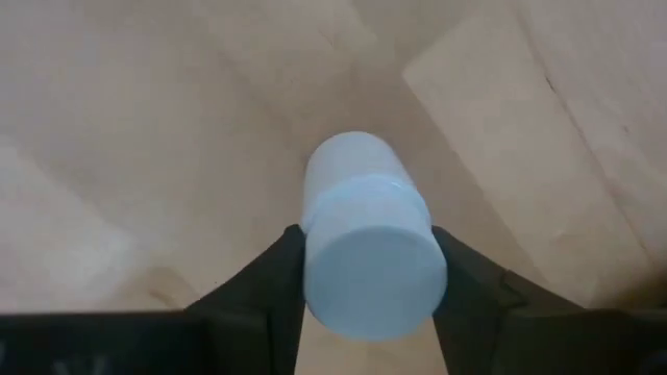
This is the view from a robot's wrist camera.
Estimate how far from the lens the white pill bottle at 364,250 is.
roughly 8.1 centimeters
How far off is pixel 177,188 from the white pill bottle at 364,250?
roughly 12.0 centimeters
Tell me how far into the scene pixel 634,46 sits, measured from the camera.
roughly 14.2 centimeters
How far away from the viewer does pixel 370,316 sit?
roughly 8.9 centimeters
